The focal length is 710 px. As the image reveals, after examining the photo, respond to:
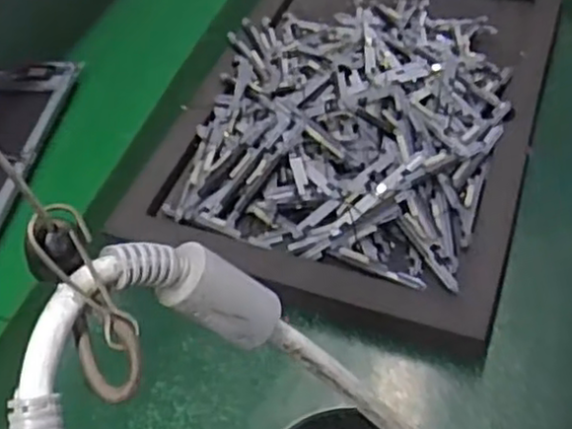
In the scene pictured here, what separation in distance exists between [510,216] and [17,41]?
55.6cm

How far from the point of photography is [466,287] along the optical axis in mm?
459

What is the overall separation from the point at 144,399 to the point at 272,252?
0.427 ft

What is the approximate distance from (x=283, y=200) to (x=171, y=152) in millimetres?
108

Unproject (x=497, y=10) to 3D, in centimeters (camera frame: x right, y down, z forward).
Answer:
(19.7, -19.0, 66.0)

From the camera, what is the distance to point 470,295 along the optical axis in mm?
452

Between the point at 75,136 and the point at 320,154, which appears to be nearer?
the point at 320,154

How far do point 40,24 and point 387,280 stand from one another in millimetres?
538

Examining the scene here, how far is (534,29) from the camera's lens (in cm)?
62.3

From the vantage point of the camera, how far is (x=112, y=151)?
1.981 feet

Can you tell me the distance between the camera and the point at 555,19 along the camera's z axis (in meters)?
0.632

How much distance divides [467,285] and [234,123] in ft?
0.731

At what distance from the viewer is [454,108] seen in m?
0.539

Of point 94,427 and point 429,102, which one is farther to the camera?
point 429,102

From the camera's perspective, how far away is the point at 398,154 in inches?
20.10

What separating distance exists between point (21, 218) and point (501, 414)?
38.1 cm

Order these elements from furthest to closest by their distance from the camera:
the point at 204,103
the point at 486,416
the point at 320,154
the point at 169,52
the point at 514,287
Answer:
the point at 169,52
the point at 204,103
the point at 320,154
the point at 514,287
the point at 486,416

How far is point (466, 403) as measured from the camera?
1.384 ft

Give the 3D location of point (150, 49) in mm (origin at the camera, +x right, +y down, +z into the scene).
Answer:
(-135, -164, 708)

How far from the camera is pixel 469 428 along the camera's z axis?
413 millimetres

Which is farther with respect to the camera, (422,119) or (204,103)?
(204,103)

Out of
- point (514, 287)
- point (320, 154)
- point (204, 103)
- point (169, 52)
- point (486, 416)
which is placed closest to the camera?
point (486, 416)

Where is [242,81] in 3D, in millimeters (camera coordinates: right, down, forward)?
(-35, -108, 576)
